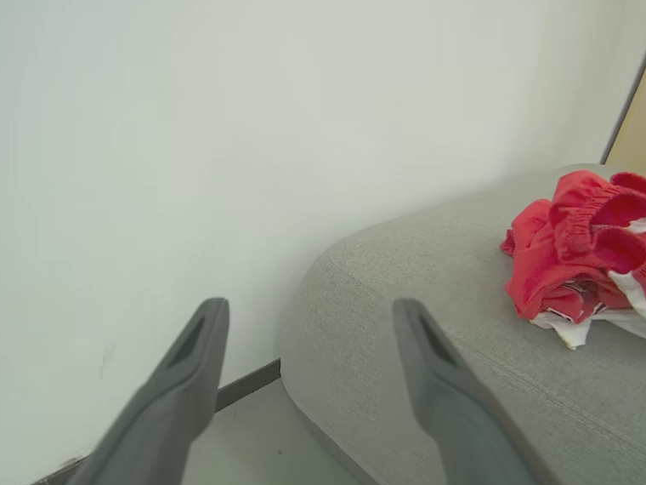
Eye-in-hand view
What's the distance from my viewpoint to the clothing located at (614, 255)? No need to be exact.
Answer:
Around 314 mm
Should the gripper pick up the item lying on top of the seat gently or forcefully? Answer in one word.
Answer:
Gently
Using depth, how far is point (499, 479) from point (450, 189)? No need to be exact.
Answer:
Around 845 mm
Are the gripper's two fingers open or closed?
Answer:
The gripper's fingers are open.
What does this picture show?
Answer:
A gripper with two grey fingers is facing a grey padded seat against a white wall, with a bundle of red and white fabric on the seat.
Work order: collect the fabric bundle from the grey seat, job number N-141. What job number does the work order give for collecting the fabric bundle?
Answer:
Job number N-141
